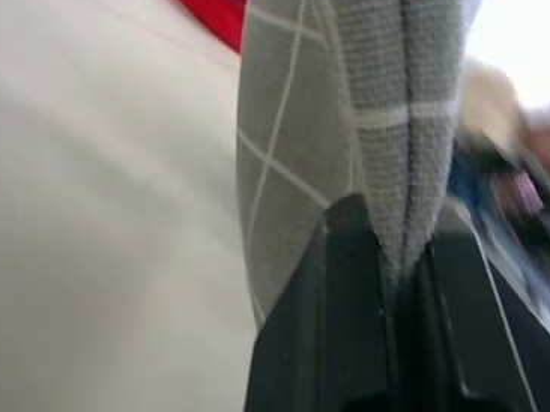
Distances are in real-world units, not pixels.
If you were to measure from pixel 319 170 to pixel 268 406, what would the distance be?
5.8 centimetres

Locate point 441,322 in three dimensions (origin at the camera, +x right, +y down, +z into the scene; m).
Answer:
(0.017, 0.012, 0.061)

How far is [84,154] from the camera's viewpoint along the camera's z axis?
20.2 centimetres

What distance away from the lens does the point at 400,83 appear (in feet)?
0.213

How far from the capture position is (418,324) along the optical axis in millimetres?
66

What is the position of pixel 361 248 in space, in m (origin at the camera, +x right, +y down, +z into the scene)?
(0.010, 0.005, 0.067)

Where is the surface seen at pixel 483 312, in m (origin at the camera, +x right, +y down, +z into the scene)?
(0.022, 0.011, 0.062)

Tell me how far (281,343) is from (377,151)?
0.078 ft

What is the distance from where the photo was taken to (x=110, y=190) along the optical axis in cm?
20.0

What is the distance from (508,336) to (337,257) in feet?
0.065

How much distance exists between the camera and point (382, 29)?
0.064 meters

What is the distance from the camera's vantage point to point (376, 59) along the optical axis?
0.065 metres

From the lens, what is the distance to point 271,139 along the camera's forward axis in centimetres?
12.7

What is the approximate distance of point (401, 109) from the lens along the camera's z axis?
0.215ft

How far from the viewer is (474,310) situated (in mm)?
62
